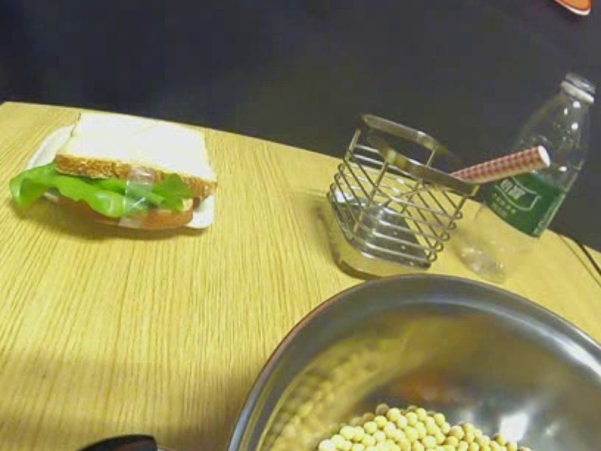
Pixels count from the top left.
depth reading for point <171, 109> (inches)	22
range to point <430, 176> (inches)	12
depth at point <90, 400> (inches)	7
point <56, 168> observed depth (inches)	10
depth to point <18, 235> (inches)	10
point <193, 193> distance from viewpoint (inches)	12
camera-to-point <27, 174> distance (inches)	10
